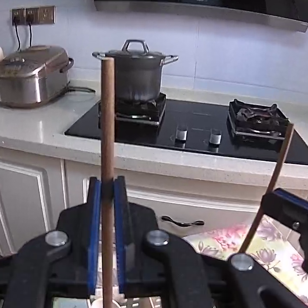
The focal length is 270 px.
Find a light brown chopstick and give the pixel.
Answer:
[107, 116]

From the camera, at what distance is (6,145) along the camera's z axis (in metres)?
0.756

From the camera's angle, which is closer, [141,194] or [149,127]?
[141,194]

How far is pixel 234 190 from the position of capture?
0.740m

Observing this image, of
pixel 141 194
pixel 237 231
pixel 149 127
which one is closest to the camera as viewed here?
pixel 237 231

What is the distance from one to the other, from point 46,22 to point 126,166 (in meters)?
0.892

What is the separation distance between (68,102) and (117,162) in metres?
0.466

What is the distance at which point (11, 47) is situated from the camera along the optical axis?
3.963 ft

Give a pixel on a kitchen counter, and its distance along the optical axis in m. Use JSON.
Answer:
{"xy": [20, 124], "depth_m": 0.827}

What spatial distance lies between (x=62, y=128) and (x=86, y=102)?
0.839 feet

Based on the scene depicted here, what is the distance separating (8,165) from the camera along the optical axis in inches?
32.57

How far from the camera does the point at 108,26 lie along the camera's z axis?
1.113 meters

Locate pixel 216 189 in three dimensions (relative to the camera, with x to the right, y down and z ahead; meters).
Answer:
(0.177, 0.103, 0.746)

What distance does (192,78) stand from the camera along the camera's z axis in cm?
118.3

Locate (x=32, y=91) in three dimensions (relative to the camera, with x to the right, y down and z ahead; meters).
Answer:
(-0.453, -0.231, 0.923)

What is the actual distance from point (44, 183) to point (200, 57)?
822mm

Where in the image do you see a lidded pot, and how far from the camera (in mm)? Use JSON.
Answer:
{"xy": [137, 74], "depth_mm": 843}

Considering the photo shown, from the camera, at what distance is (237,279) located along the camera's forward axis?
0.227 feet

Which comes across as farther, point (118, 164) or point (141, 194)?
point (141, 194)

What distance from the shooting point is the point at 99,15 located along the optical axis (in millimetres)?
1093

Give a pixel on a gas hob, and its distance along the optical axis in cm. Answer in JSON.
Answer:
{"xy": [197, 133], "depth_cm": 86.8}
